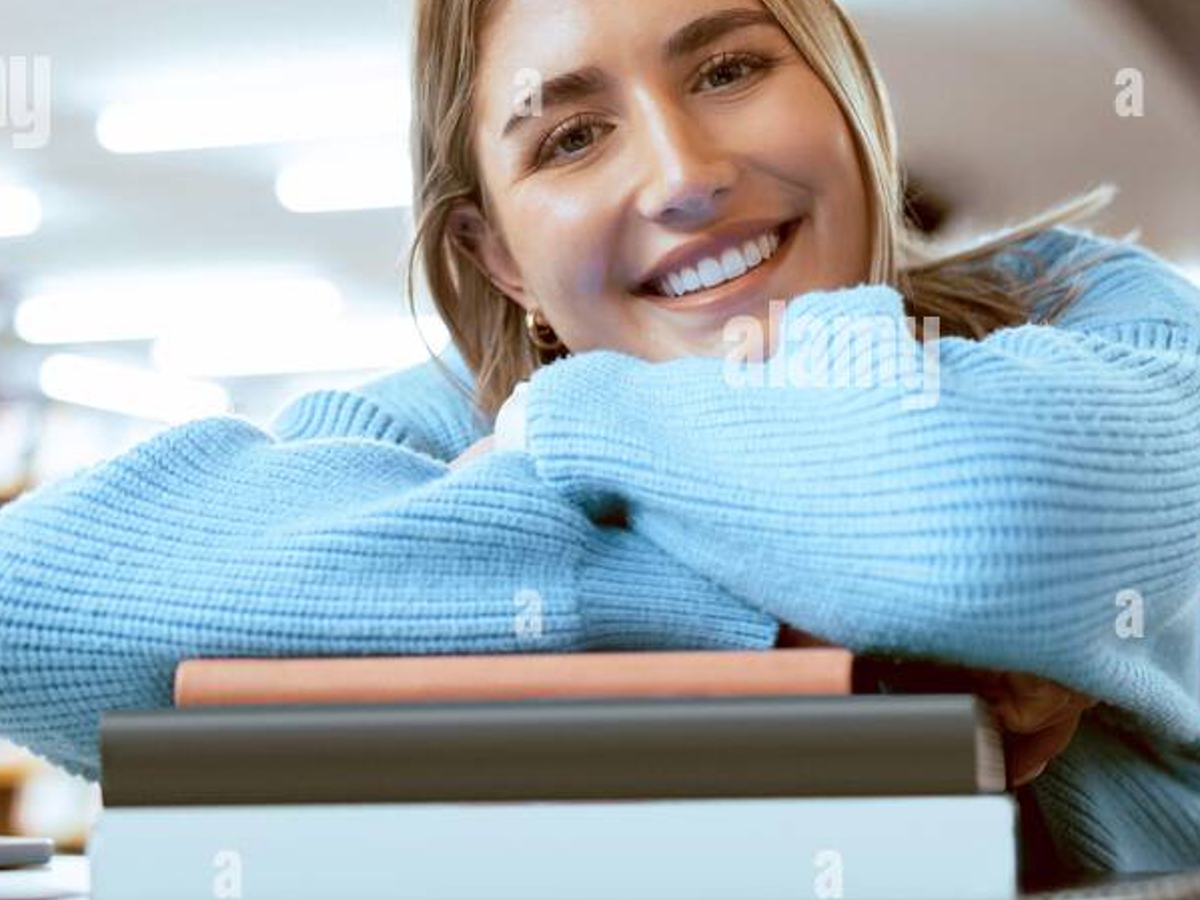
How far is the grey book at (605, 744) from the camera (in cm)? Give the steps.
Edge pixels: (98, 761), (998, 744)
Physical span ≈ 26.1 cm
Span in the image = √((998 - 98)² + (761 - 744)²) = 900 px
Focal length ≈ 2100 px
Distance = focal length × physical span / span in the image = 2100 × 26.1 / 900 = 60.9 cm
